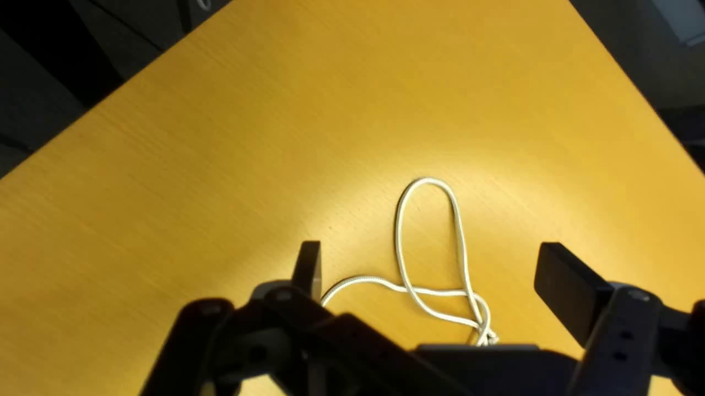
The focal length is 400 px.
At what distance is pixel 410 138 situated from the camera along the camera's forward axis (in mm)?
436

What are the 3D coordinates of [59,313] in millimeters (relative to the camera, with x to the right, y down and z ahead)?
(-246, 95, 337)

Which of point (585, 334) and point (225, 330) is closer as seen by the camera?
point (225, 330)

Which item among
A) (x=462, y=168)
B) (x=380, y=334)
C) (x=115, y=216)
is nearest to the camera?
(x=380, y=334)

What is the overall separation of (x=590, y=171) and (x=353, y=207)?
311mm

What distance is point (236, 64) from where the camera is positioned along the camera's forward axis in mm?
389

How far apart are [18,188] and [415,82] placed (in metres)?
0.38

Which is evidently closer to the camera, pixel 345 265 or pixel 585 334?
pixel 585 334

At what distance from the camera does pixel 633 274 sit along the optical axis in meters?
0.52

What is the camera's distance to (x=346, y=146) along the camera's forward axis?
415mm

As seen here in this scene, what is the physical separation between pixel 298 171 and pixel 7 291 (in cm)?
25.9

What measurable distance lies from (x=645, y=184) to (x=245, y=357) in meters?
0.59

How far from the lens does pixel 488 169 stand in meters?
0.46

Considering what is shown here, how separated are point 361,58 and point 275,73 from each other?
92 millimetres

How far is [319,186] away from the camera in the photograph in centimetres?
40.5

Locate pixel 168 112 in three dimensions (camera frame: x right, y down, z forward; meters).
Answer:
(-0.170, -0.080, 0.369)

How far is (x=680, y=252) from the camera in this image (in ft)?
1.77

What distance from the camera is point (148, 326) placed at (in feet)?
1.16

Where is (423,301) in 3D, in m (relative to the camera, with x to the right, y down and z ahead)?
(0.074, 0.108, 0.431)

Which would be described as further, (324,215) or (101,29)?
(101,29)

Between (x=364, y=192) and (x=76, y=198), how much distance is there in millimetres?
258

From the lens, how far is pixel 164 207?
364 millimetres

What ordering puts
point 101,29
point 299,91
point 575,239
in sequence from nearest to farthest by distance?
point 299,91
point 575,239
point 101,29
